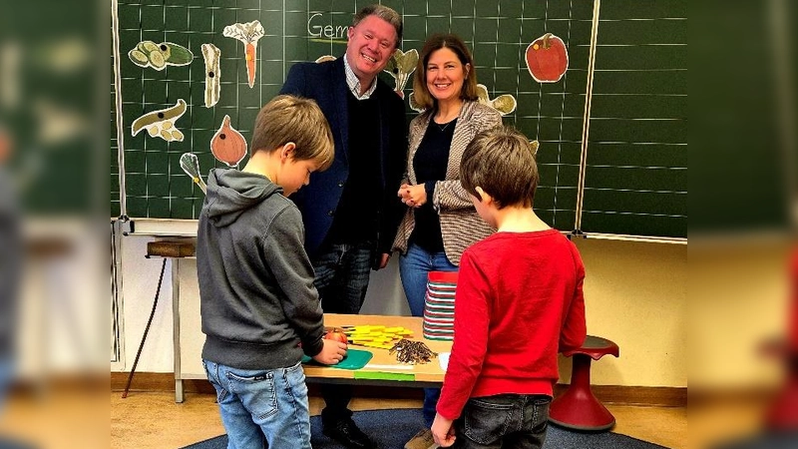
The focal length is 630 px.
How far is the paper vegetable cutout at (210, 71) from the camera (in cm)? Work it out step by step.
Edges: (210, 43), (214, 106)
Actual span: about 28.1 cm
Span in pixels = sqrt((214 - 210)^2 + (106 - 43)^2) = 63 px
Depth = focal length * actual span / span in pixels = 630 * 28.1 / 63 = 281.0 cm
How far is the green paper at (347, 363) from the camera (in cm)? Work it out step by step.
Edges: (302, 358), (372, 358)
Actual span: about 19.7 cm
Span in pixels = 372 - 302 = 70 px
Depth = focal length * actual span / span in pixels = 630 * 19.7 / 70 = 177.3 cm
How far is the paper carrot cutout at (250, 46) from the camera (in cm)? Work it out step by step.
Edges: (224, 28), (253, 87)
Actual span: about 28.8 cm
Span in pixels = sqrt((253 - 224)^2 + (87 - 28)^2) = 66 px
Depth = focal length * actual span / span in pixels = 630 * 28.8 / 66 = 274.9 cm
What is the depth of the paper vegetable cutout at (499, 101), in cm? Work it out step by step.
Edges: (477, 94), (516, 107)
Actual span: about 18.6 cm
Span in pixels = sqrt((516 - 477)^2 + (107 - 94)^2) = 41 px
Depth = focal length * actual span / span in pixels = 630 * 18.6 / 41 = 285.8 cm
